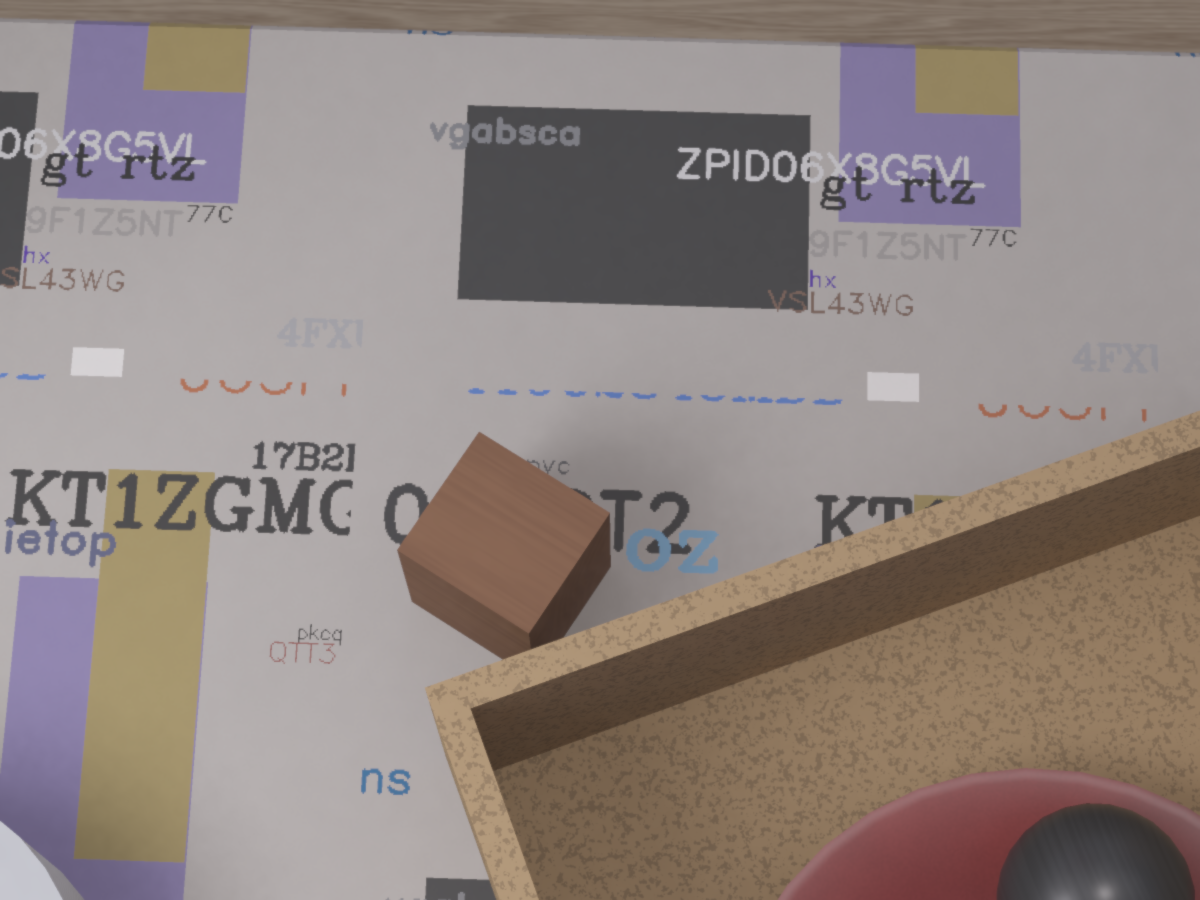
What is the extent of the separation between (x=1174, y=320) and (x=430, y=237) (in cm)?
18.3

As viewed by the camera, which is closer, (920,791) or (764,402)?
(920,791)

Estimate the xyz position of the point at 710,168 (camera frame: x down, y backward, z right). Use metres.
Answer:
(-0.070, -0.712, 0.027)

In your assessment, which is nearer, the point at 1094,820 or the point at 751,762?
the point at 1094,820

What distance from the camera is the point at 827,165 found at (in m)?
0.712

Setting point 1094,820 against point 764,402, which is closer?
point 1094,820

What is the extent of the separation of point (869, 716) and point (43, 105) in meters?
0.256

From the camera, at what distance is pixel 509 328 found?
2.296 ft

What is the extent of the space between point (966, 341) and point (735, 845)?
0.448 feet

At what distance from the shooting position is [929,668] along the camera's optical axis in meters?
0.671

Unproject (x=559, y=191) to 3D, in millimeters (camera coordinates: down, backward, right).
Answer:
(-64, -710, -10)

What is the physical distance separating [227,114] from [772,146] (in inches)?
5.37

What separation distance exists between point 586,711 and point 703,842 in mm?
46

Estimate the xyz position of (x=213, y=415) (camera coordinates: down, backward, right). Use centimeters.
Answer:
(-0.8, -69.4, -9.4)

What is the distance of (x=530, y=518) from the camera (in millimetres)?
637

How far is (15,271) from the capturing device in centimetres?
70.5

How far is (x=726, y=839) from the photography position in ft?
2.163

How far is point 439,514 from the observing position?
63.7 centimetres

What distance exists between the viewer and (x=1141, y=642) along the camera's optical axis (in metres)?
0.672

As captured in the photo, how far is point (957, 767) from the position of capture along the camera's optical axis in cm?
66.4
